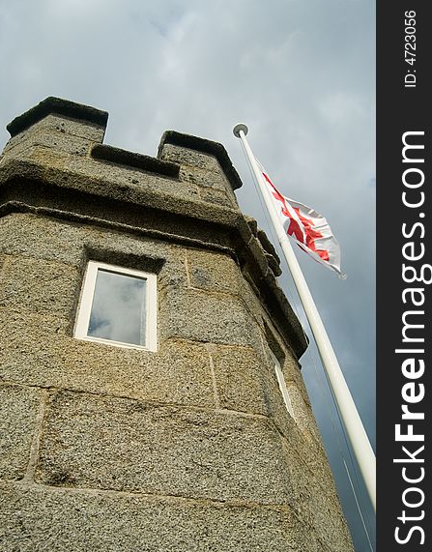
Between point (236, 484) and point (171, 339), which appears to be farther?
point (171, 339)

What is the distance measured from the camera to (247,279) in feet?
12.8

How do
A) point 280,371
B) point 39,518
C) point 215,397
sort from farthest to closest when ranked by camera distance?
point 280,371
point 215,397
point 39,518

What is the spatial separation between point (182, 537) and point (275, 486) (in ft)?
1.72

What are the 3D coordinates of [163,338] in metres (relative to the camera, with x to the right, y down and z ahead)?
(-0.31, 0.38, 2.78)

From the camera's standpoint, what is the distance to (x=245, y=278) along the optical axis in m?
3.85

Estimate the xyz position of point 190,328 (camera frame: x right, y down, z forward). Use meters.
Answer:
(-0.15, 0.32, 2.86)

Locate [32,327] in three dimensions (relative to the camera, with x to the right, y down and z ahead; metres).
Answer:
(-0.99, 0.27, 2.49)

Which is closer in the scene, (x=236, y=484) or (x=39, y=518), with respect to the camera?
(x=39, y=518)

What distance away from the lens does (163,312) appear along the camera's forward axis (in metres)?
2.96

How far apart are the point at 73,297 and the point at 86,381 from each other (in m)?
0.66

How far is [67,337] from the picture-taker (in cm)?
251

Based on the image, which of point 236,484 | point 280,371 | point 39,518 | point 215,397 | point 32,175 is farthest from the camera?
point 280,371

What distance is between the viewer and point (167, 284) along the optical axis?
10.3 ft

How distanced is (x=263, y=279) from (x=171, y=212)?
1.05 m

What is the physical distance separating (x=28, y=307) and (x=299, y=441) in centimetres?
183

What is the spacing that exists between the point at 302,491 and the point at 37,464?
1325 mm

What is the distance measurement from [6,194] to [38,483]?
2.31 metres

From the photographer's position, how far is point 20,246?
9.79 ft

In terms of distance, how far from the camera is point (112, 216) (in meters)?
3.55

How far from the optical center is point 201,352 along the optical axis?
2.73 meters

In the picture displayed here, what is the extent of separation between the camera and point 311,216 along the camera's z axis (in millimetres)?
5594

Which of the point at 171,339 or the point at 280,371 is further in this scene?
the point at 280,371
